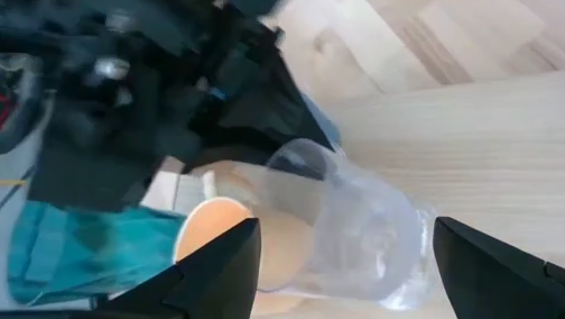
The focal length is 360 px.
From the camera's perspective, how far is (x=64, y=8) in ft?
0.41

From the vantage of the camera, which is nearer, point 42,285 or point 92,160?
point 92,160

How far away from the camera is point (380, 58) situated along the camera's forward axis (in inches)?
14.52

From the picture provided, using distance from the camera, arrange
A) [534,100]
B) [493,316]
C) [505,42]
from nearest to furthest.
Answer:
1. [493,316]
2. [534,100]
3. [505,42]

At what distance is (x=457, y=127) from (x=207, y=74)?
7.45 inches

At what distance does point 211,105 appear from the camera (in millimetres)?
179

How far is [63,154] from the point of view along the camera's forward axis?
11.9 cm

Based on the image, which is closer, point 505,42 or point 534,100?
point 534,100

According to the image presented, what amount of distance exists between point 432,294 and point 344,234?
104 millimetres

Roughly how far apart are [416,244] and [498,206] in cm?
9.3

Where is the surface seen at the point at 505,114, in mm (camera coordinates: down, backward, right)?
(-32, -241, 156)

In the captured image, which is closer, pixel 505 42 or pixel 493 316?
pixel 493 316

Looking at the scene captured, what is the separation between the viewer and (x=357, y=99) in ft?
1.05

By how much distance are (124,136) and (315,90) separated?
0.31 meters

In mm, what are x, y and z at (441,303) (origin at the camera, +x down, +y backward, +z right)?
(98, -233, 108)

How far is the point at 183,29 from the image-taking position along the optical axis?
143 millimetres

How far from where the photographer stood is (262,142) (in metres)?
0.19

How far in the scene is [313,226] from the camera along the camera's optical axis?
0.614 ft

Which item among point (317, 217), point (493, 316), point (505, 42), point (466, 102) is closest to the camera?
point (493, 316)

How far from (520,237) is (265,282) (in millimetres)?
163

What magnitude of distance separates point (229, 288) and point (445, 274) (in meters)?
0.06

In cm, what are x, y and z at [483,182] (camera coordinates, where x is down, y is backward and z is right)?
(1.6, -23.8, 13.9)

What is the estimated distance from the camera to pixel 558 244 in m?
0.20
